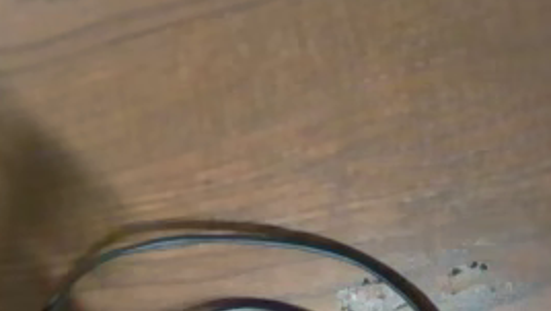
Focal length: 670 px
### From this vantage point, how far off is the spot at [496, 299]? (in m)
0.285

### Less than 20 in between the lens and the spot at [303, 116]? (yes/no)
Yes.

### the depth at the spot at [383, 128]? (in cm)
30.5

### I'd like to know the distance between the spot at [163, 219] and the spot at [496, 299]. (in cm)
17.4

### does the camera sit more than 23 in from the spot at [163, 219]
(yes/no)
No.

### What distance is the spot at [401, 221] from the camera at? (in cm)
30.2

